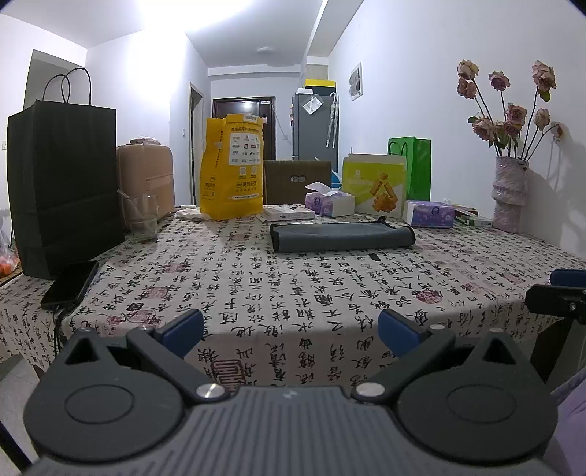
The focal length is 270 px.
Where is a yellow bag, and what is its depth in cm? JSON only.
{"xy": [233, 168], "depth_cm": 73.8}
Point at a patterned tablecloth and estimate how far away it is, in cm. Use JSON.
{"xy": [293, 293], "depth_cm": 35.7}
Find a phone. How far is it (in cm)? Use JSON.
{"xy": [70, 284], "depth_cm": 32.6}
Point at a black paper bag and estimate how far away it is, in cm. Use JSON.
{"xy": [66, 183], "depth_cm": 36.9}
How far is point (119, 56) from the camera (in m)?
2.239
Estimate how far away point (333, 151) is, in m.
3.348
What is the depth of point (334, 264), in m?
0.453
